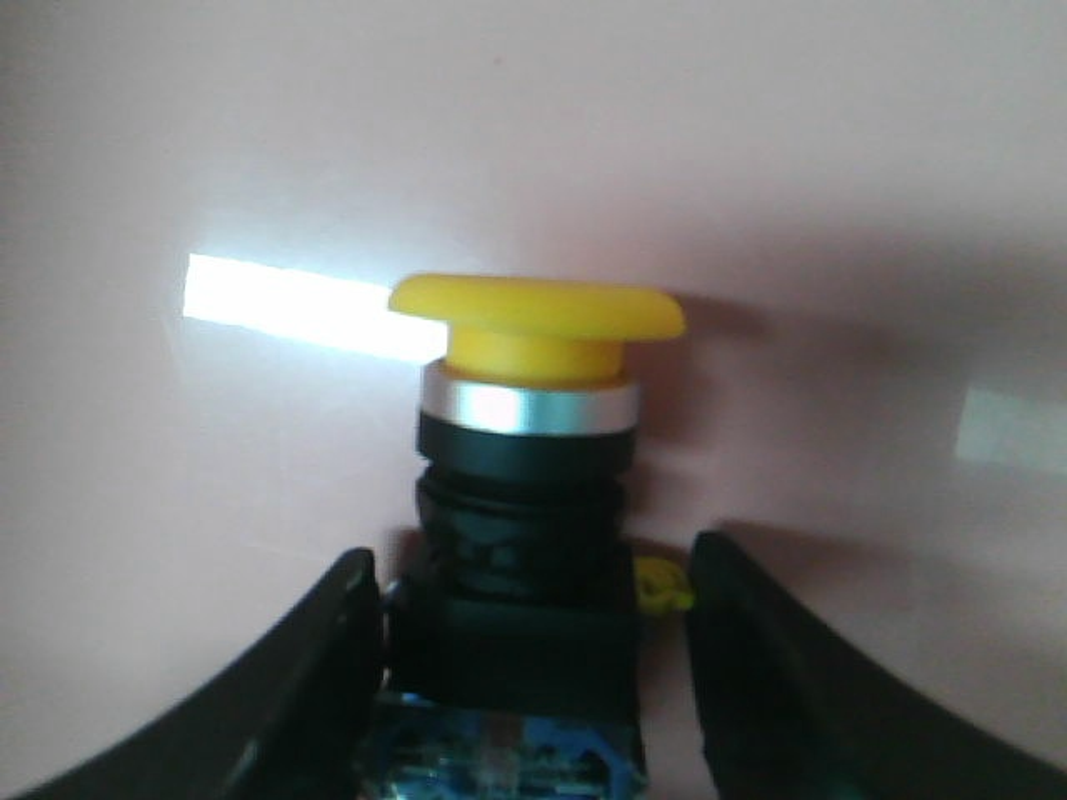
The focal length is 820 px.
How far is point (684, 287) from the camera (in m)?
0.129
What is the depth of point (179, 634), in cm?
13.8
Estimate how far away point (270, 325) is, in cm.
13.4
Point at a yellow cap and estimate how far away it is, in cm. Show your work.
Position in the image: (527, 332)
Endpoints: (532, 385), (538, 281)
Apparent size = sqrt((538 - 532)**2 + (385 - 281)**2) = 104 px
Actual size ~ 1.2 cm
Distance = focal length * actual size / apparent size = 820 * 1.2 / 104 = 9.5 cm
